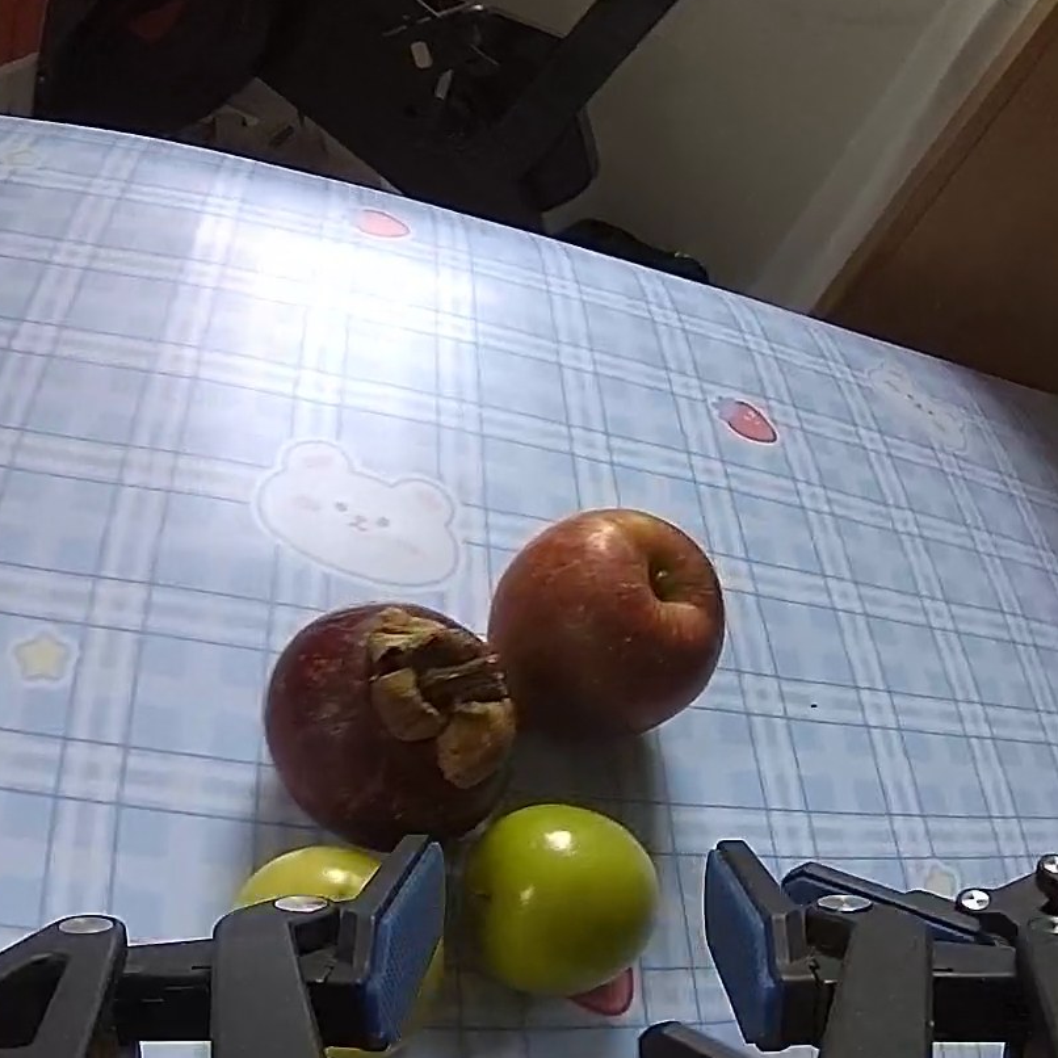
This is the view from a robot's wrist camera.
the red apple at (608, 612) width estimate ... 6.2 centimetres
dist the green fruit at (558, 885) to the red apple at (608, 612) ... 7.0 centimetres
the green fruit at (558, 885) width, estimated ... 4.4 centimetres
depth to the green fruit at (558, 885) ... 21.0 centimetres
